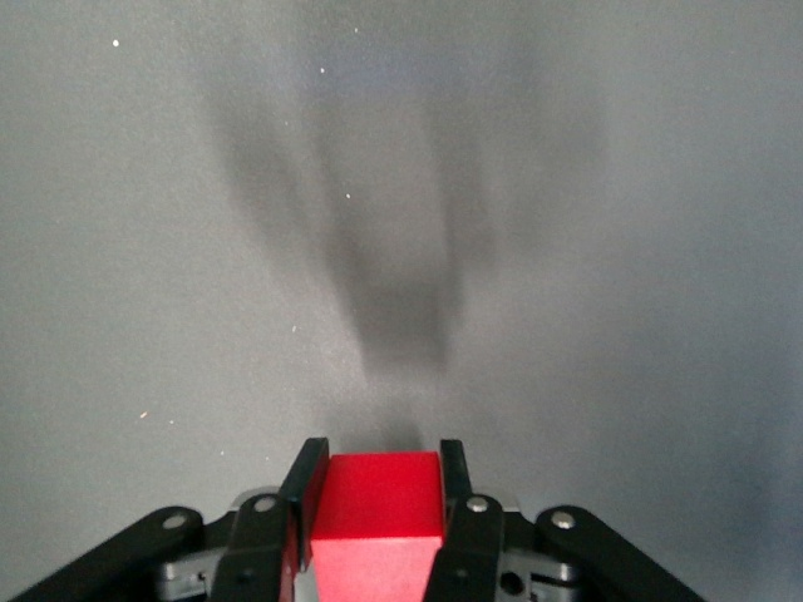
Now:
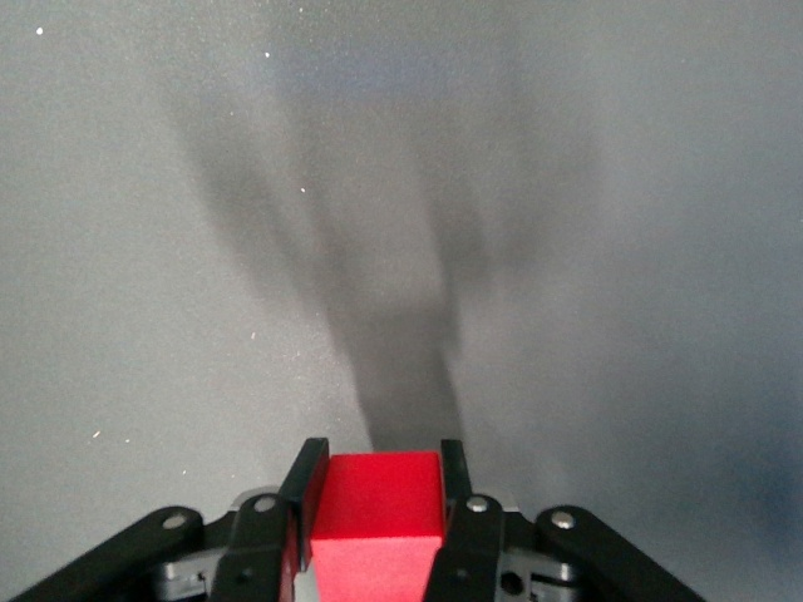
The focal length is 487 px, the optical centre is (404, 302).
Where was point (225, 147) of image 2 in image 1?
[253, 133]
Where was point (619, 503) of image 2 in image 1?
[615, 486]
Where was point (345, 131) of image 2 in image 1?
[366, 121]
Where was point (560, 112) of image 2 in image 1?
[569, 108]
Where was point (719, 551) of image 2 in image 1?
[711, 537]
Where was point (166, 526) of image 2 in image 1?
on the gripper
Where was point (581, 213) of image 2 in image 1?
[586, 205]
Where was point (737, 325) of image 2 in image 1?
[734, 318]
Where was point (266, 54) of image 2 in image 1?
[296, 52]
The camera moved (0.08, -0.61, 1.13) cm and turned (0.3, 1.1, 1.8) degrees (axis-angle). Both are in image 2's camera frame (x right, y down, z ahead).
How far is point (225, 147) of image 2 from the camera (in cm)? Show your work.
Same point in image 1: (253, 133)
Lens distortion: small
With the camera's turn undone = (253, 133) rotated by (-0.3, -1.1, -1.8) degrees = (238, 140)
Parallax in x = 238 - 225 = 13 px
Pixels from centre = 238 - 404 = -166 px
Depth = (focal length * move right - pixels from centre * move ahead) / parallax = (487 * 0.08 - (-166) * 1.13) / 13 = (38.96 - (-187.58)) / 13 = 226.54 / 13 = 17.4 cm
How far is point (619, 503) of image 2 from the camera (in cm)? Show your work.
Same point in image 1: (615, 486)
Lens distortion: small
With the camera's turn undone = (615, 486) rotated by (-0.3, -1.1, -1.8) degrees = (610, 481)
Parallax in y = 481 - 503 = -22 px
Pixels from centre = 481 - 302 = 179 px
Depth = (focal length * move down - pixels from centre * move ahead) / parallax = (487 * (-0.61) - 179 * 1.13) / (-22) = (-297.07 - 202.27) / (-22) = -499.34 / (-22) = 22.7 cm
